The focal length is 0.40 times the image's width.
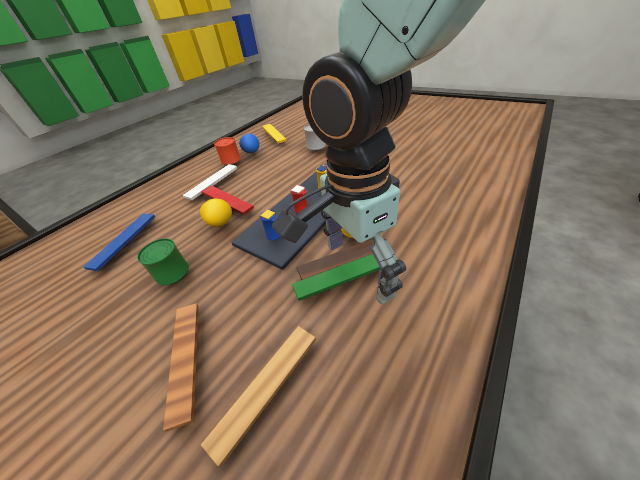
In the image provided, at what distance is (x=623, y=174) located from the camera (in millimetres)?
1927

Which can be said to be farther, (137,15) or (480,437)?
(137,15)

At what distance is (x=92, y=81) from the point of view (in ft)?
10.13

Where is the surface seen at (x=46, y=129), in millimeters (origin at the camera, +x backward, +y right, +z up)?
(-3002, -3065, 1238)

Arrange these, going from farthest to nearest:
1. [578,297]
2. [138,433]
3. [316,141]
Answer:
[578,297]
[316,141]
[138,433]

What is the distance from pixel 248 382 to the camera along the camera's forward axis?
0.34 metres

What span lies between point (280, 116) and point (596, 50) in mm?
3770

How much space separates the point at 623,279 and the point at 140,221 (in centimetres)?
203.9

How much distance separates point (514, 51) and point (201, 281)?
13.959ft

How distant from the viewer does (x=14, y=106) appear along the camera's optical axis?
108.62 inches

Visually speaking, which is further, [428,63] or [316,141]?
[428,63]

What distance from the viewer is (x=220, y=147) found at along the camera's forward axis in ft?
2.36

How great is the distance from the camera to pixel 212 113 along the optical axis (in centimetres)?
390.8

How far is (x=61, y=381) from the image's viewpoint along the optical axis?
0.36 meters

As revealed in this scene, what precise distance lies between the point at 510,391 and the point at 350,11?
1326 millimetres

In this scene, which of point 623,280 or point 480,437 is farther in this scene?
point 623,280

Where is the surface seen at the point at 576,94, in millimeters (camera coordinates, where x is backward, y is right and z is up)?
(-3040, 2910, 1651)

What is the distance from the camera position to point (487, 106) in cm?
90.9

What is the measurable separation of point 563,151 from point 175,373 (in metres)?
3.04

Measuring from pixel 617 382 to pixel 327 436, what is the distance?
4.493 ft

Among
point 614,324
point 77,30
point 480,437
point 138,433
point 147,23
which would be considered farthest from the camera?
point 147,23

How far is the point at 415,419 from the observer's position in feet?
0.95

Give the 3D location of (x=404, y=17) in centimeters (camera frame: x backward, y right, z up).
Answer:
(-15.0, 4.7, 12.5)
